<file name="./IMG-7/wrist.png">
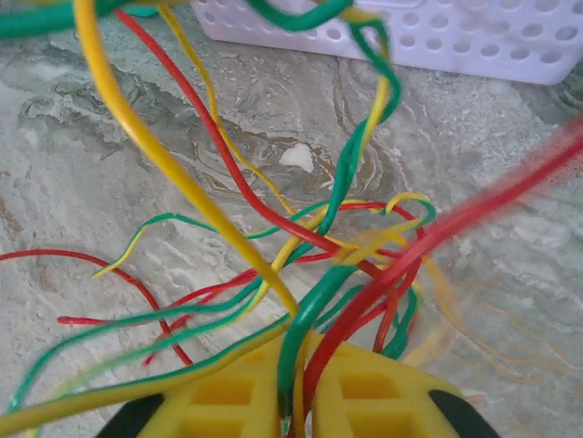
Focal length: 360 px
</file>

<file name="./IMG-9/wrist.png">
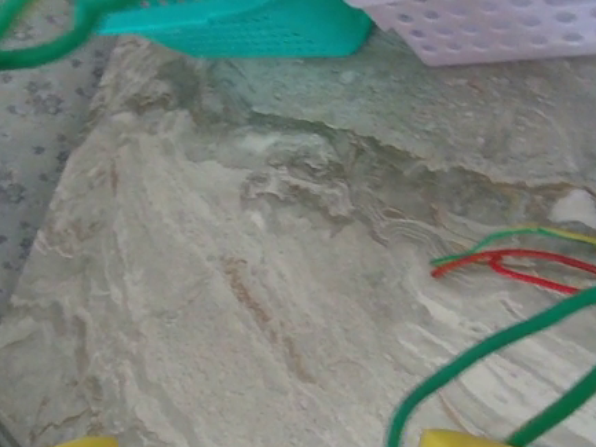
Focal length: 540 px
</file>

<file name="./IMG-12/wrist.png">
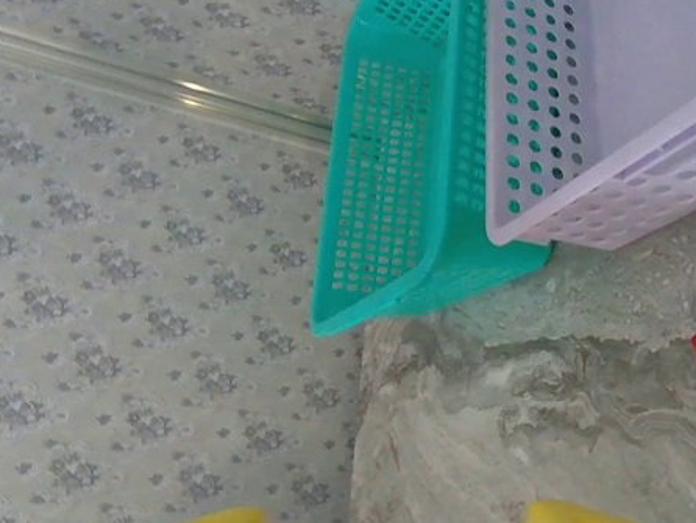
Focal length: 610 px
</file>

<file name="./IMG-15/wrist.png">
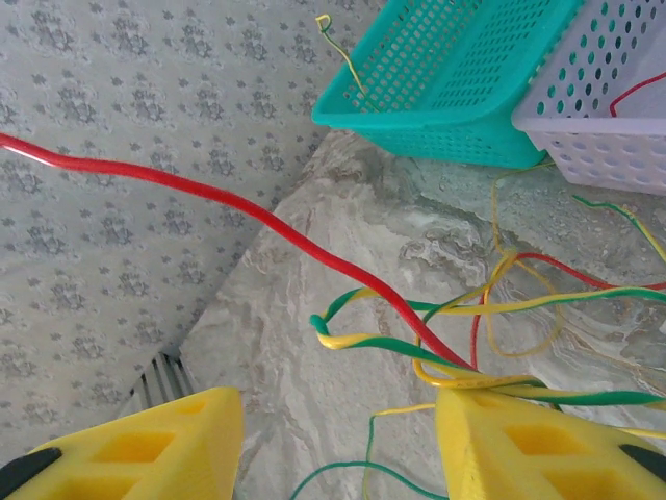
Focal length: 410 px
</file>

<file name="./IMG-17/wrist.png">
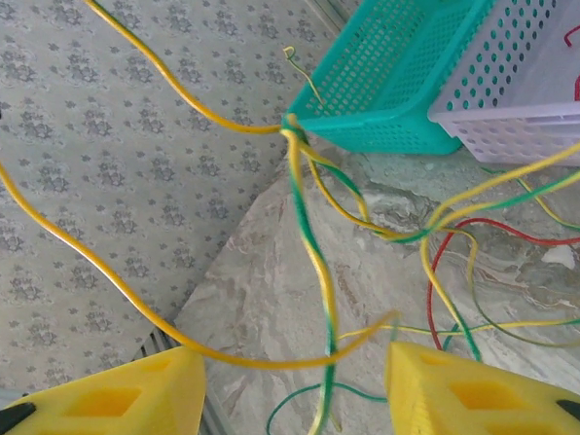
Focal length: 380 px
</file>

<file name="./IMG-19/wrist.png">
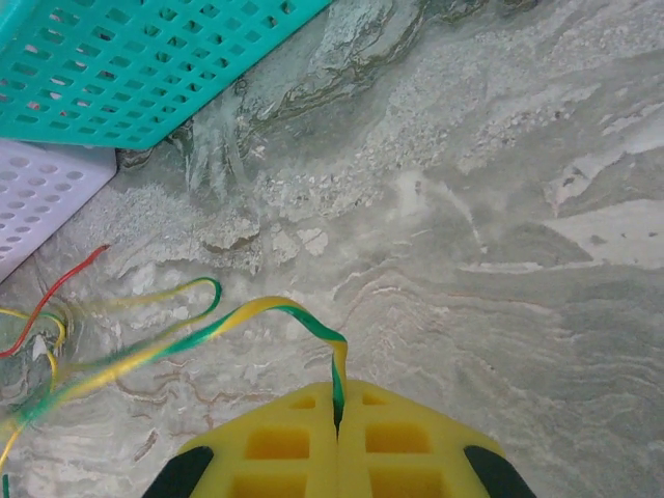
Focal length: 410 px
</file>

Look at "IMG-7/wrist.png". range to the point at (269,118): 22.9cm
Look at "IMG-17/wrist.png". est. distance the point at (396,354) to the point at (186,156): 67.4cm
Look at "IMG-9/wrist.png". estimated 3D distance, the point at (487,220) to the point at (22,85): 55.0cm
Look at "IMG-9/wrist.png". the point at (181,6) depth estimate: 32.9cm
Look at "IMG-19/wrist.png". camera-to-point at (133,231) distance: 25.3cm
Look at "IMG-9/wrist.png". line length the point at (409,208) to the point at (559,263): 8.6cm
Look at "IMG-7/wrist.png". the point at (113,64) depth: 27.5cm
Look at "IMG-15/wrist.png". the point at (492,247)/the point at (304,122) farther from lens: The point at (304,122)
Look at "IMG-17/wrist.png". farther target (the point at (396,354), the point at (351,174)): The point at (351,174)
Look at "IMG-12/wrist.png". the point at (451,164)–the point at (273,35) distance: 43.5cm
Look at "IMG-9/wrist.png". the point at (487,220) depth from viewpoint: 28.0cm
